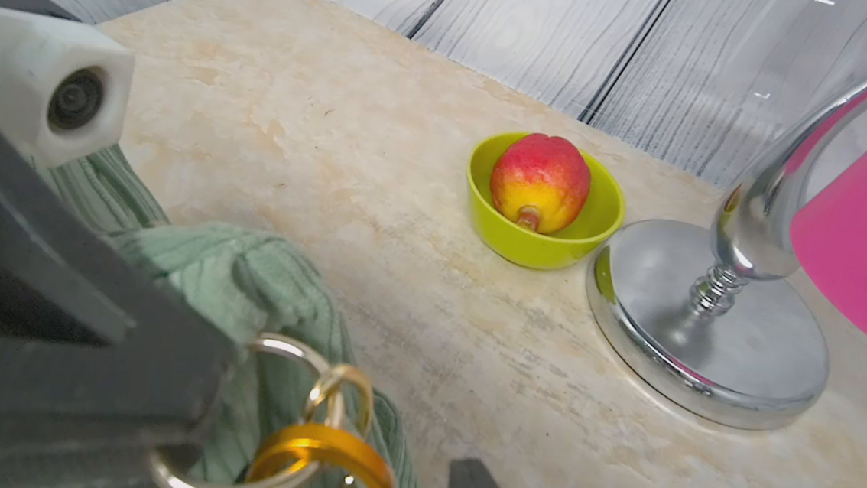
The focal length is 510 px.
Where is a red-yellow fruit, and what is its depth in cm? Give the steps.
Position in the image: (540, 174)
Opposite edges: (497, 159), (584, 203)
Size in the image = √((584 − 497)² + (203 − 159)²) = 97 px
Actual size ≈ 6.3 cm
Depth = focal length × actual size ÷ size in the image = 510 × 6.3 ÷ 97 = 33.1 cm
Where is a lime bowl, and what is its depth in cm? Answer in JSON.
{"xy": [534, 250], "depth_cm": 34.1}
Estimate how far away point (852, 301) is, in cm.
18.8
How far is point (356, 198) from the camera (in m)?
0.397
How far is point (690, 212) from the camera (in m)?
0.427
